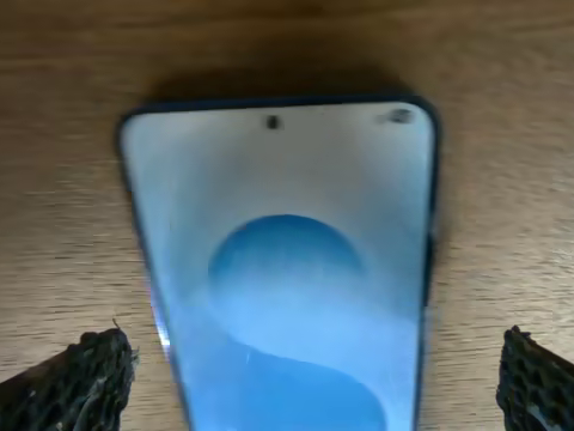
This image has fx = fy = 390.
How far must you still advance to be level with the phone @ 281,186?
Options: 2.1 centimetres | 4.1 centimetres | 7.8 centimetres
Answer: 2.1 centimetres
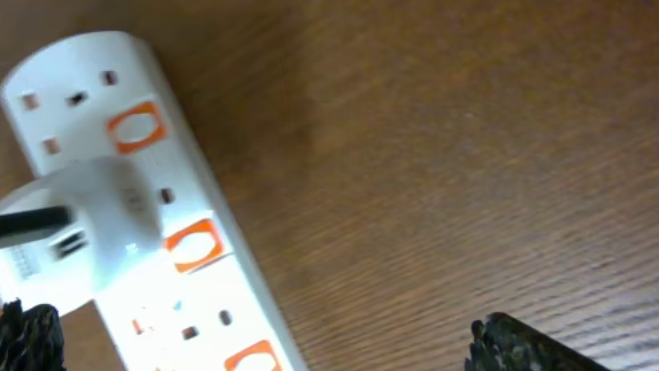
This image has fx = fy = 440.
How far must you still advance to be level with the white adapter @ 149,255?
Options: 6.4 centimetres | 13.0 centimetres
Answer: 6.4 centimetres
